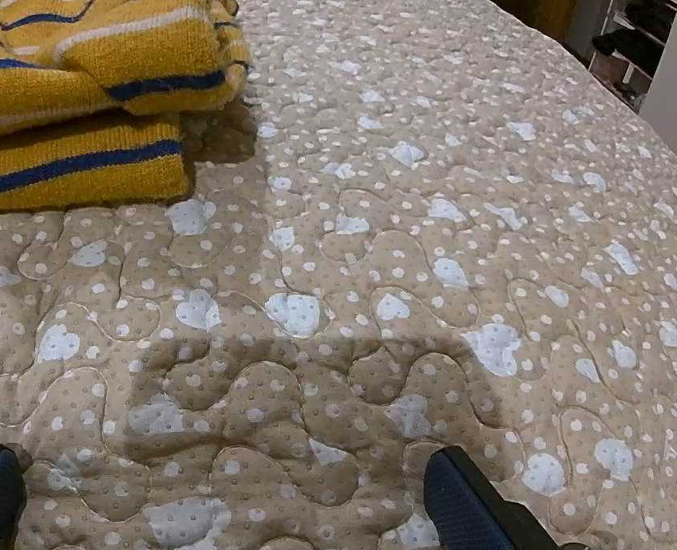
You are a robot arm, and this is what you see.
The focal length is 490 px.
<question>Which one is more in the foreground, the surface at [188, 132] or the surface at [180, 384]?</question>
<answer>The surface at [180, 384].</answer>
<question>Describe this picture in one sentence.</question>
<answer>A yellow knitted item with blue and white stripes sits on a beige quilted cover patterned with white hearts and dots, with dark gripper fingers at the bottom edge and shelves in the far corner.</answer>
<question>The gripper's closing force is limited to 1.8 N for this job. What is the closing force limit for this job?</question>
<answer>1.8 N</answer>
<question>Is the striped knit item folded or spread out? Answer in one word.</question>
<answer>Folded</answer>
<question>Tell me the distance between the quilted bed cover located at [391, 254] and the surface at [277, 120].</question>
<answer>8.6 cm.</answer>
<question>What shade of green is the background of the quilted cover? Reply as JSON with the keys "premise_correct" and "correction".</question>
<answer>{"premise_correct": false, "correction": "The background of the quilted cover is beige, not green."}</answer>
